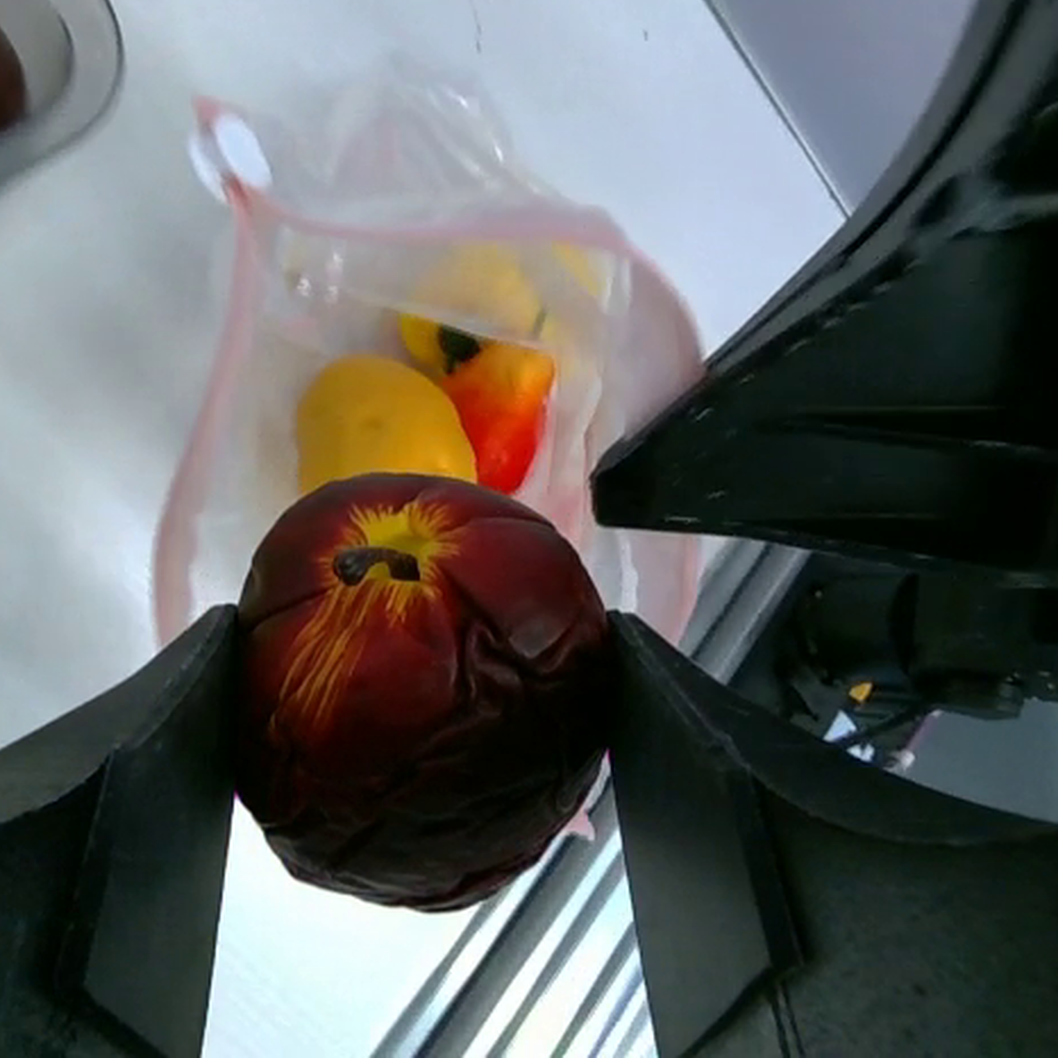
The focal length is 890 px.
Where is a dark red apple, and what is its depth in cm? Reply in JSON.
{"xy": [421, 718], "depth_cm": 11.7}
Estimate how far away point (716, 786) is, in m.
0.09
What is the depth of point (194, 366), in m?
0.37
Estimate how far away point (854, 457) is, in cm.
15.7
